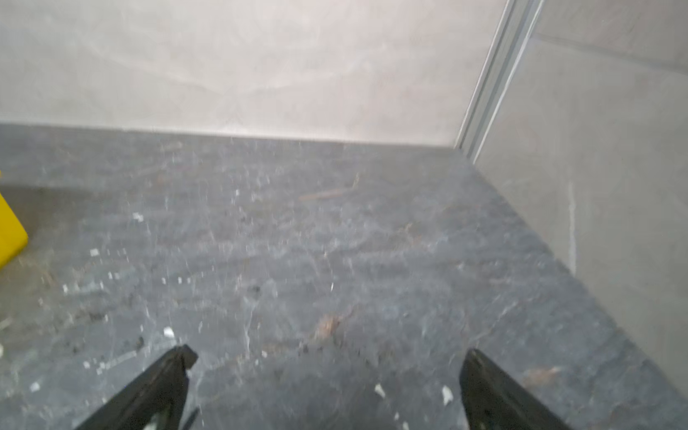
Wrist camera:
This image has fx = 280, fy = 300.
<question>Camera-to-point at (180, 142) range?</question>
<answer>429 millimeters.</answer>
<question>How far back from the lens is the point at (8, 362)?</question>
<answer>180 millimeters.</answer>
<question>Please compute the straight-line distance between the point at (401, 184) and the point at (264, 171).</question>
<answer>200 millimeters.</answer>
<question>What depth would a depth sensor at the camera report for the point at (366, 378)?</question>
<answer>207 millimeters.</answer>
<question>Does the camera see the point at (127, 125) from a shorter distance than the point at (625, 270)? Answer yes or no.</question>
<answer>No.</answer>
